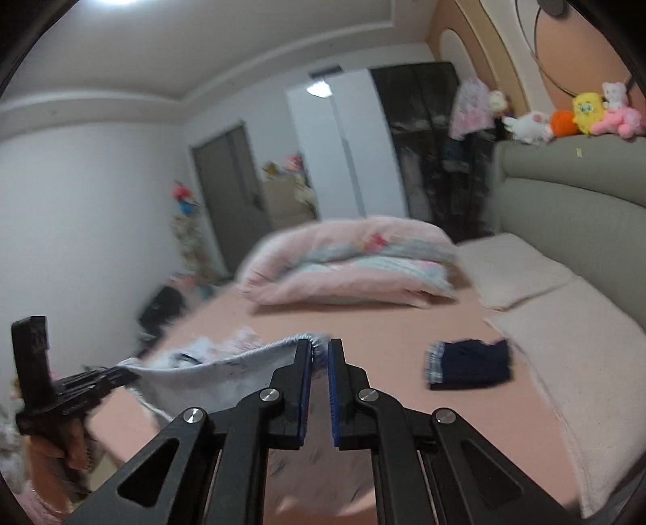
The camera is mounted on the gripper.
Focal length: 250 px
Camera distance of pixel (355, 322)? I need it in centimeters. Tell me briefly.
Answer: The camera sees pixel (355, 322) at a depth of 91.6 centimeters.
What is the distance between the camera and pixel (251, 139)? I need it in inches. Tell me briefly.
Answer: The depth of pixel (251, 139) is 96.4 inches.
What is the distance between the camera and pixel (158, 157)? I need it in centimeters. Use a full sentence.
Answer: The estimated depth of pixel (158, 157) from the camera is 222.5 centimeters.
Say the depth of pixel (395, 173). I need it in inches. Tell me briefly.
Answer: Along the camera's viewing axis, pixel (395, 173) is 76.9 inches out.
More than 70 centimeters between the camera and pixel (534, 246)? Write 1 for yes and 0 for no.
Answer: 1
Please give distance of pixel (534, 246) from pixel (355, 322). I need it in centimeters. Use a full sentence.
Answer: The direct distance between pixel (534, 246) and pixel (355, 322) works out to 94.9 centimeters.
